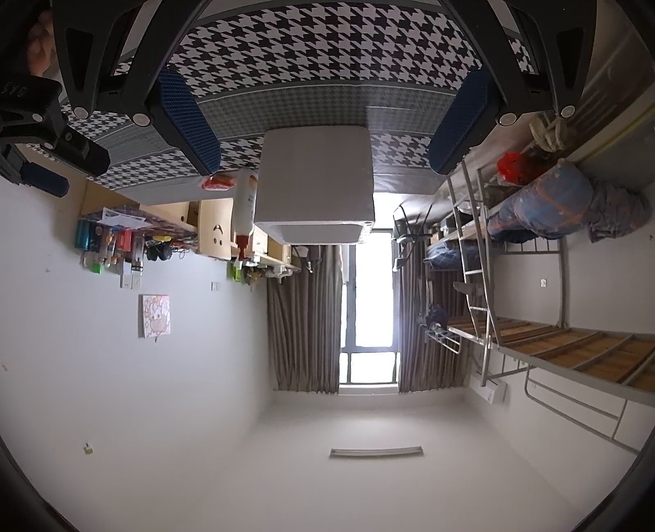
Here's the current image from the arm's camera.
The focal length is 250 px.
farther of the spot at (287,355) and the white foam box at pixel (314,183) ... The spot at (287,355)
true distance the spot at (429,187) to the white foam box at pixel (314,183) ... 1.2 feet
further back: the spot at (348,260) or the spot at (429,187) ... The spot at (348,260)
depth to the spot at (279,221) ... 1.1 feet
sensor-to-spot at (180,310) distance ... 5.7 feet
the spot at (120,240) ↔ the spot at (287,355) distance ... 10.9 feet
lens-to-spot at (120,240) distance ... 3.4 feet
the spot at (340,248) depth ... 12.9 feet
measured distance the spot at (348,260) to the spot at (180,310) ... 9.2 feet
